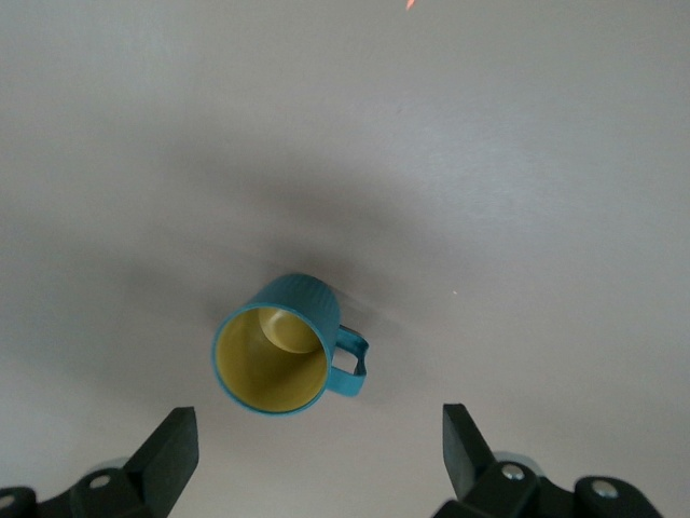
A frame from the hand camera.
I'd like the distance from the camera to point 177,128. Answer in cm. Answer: 34.6
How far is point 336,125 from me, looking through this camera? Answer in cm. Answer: 33.2
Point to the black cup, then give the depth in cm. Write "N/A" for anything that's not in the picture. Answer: N/A
